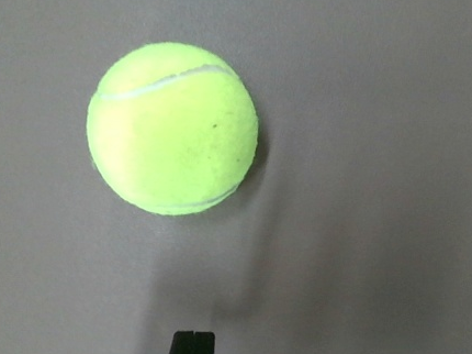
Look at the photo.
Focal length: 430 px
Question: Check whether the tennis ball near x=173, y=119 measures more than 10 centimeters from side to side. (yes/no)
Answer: No.

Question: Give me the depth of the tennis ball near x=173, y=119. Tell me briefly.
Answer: 14.6 centimeters from the camera.

